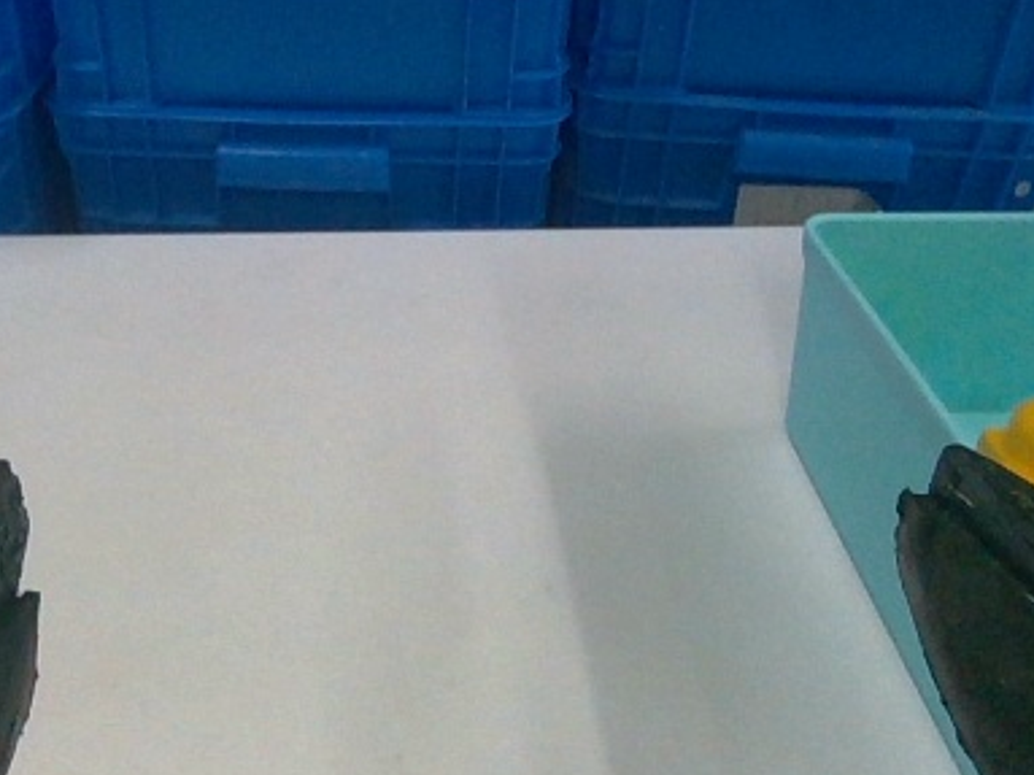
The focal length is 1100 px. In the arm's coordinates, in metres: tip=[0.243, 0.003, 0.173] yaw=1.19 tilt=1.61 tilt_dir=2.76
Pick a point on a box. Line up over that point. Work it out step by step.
Box: pixel (843, 368)
Going straight down, the gripper lands: below the image
Offset right in the image ≈ 0.165 m
Offset up in the image ≈ 0.257 m
Image right, in the arm's axes = (cos(yaw), sin(yaw)) = (cos(1.19), sin(1.19)) = (0.372, 0.928)
Image up, in the arm's axes = (-sin(yaw), cos(yaw)) = (-0.928, 0.372)
Move = offset right × image right + offset up × image up = 0.165 × (0.372, 0.928) + 0.257 × (-0.928, 0.372) = (-0.177, 0.249) m
Target = tip + move = (0.243, 0.003) + (-0.177, 0.249) = (0.066, 0.252) m
Distance to move = √((-0.177)² + 0.249²) = 0.305 m
Lined up before moving (within 0.02 m)? 0.305 ≥ 0.02, so no
